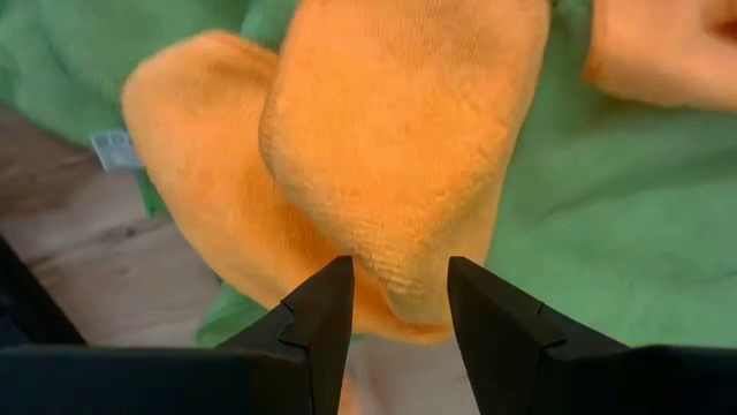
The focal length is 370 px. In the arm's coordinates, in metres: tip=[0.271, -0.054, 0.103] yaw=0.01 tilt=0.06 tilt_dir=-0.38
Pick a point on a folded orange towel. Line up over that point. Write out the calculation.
Folded orange towel: at (392, 127)
Going straight down, the gripper lands at: (404, 271)
Error right in the picture ~ -0.003 m
Error up in the picture ~ 0.039 m
Picture right, in the arm's axes = (cos(yaw), sin(yaw)) = (cos(0.01), sin(0.01)) = (1.000, 0.010)
Picture up, in the arm's axes = (-sin(yaw), cos(yaw)) = (-0.010, 1.000)
Move = error right * picture right + error up * picture up = -0.003 * (1.000, 0.010) + 0.039 * (-0.010, 1.000) = (-0.003, 0.039) m
Target = tip + move = (0.271, -0.054) + (-0.003, 0.039) = (0.268, -0.015) m
Length of the move = sqrt((-0.003)**2 + 0.039**2) = 0.039 m
Lined up to begin with (within 0.02 m)? 0.039 >= 0.02, so no
